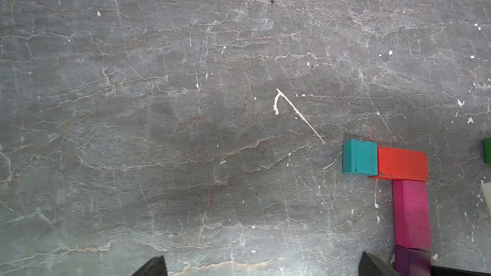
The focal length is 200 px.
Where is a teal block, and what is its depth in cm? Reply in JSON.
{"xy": [361, 151], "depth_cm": 19.5}
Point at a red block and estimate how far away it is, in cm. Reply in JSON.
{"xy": [401, 164], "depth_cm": 20.2}
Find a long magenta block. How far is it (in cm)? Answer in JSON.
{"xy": [409, 191], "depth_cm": 20.1}
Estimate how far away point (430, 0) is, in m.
0.27
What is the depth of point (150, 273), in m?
0.09
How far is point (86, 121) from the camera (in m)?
0.16
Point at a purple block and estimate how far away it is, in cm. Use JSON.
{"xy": [411, 259], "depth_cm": 19.1}
